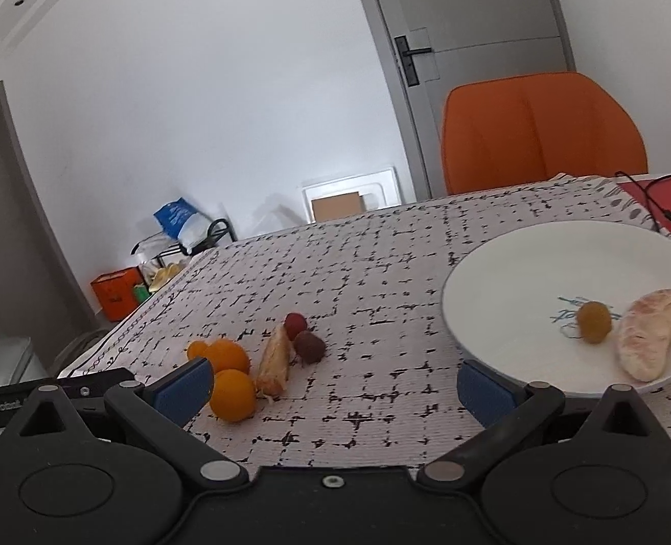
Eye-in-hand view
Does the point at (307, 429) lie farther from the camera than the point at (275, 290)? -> No.
